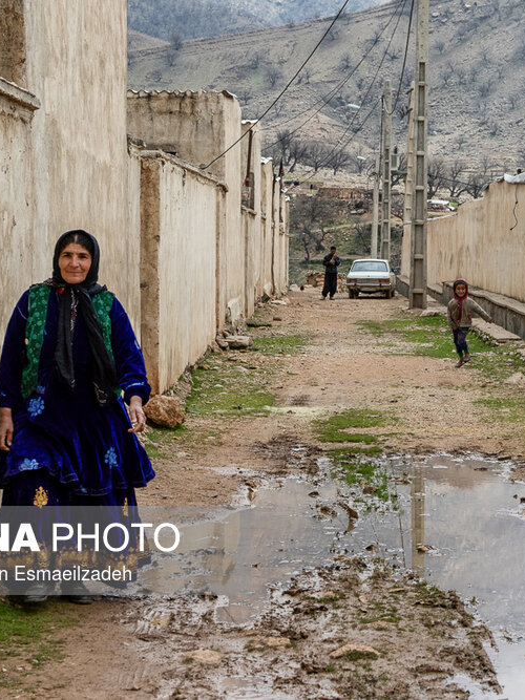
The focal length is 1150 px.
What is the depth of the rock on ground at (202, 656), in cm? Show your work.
Edges: (185, 654), (222, 658)
Actual size ≈ 13.4 cm
Apparent size = √((222 - 185)² + (658 - 654)²) = 37 px
Depth = focal length × actual size / apparent size = 1150 × 13.4 / 37 = 416.5 cm
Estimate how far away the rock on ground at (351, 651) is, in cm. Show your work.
Edges: (328, 654), (379, 654)
Actual size ≈ 18.4 cm
Apparent size = 379 - 328 = 51 px
Depth = focal length × actual size / apparent size = 1150 × 18.4 / 51 = 414.9 cm
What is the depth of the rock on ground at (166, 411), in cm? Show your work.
Edges: (144, 411), (183, 411)
Actual size ≈ 30.7 cm
Apparent size = 183 - 144 = 39 px
Depth = focal length × actual size / apparent size = 1150 × 30.7 / 39 = 905.3 cm
